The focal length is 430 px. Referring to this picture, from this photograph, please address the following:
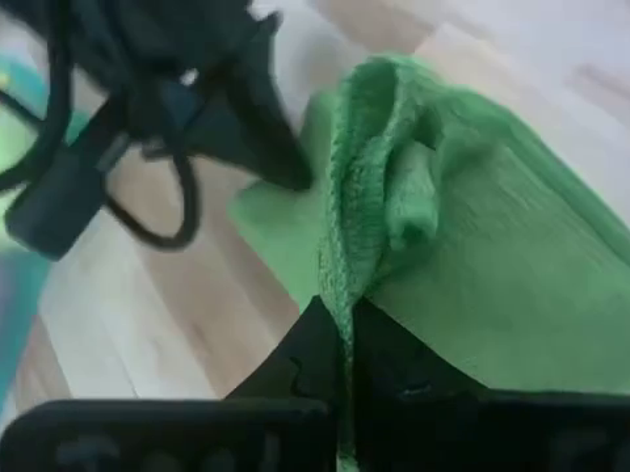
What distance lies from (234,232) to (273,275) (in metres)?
0.035

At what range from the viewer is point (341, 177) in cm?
12.1

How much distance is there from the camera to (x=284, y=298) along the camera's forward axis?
0.215 metres

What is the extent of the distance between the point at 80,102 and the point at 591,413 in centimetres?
35.0

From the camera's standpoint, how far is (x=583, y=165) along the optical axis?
181 mm

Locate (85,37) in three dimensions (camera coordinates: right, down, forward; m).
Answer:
(-0.079, -0.069, 0.142)

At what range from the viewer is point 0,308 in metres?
0.264

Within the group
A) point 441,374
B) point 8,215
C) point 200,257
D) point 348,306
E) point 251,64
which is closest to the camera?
point 441,374

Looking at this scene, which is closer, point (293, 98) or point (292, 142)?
point (292, 142)

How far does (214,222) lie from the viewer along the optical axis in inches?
9.43

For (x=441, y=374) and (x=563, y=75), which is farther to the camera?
(x=563, y=75)

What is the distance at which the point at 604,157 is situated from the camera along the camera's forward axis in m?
0.179

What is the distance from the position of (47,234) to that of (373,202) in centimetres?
10.4

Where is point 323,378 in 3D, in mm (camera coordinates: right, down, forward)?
(1, 22, 65)

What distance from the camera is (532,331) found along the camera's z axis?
0.536 feet

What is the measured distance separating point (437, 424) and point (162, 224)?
0.762ft

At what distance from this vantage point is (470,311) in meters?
0.170
